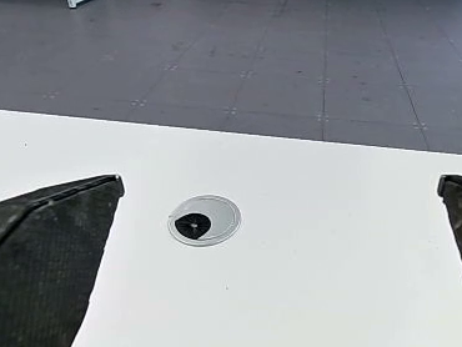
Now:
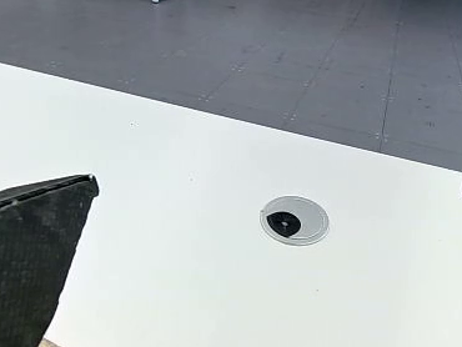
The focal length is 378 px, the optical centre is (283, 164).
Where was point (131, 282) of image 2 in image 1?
hidden
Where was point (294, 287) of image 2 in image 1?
[203, 289]
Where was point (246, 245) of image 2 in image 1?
[153, 254]
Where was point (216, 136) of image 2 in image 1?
[122, 146]
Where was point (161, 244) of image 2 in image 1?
hidden
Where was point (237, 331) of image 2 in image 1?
[143, 344]
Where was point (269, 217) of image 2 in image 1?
[177, 222]
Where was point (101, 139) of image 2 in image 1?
out of view
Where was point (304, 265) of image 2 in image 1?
[214, 264]
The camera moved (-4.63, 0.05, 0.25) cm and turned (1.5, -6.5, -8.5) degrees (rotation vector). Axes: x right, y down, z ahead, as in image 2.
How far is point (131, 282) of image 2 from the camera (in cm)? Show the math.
Match in image 1: hidden, so can't triangulate
Depth by eye ≈ 25.9 cm
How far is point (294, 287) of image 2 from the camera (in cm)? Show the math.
Match in image 1: (203, 289)
Lens distortion: small
Without the rotation = (203, 289) rotated by (-1.5, 6.5, 8.5) degrees = (228, 287)
Shift in x = 228 - 294 = -66 px
Pixels from centre = 228 - 283 = -55 px
Depth = (focal length × move right - pixels from centre × move ahead) / shift = (378 × (-4.63) - (-55) × 0.25) / (-66) = (-1750.14 - (-13.75)) / (-66) = -1736.39 / (-66) = 26.3 cm
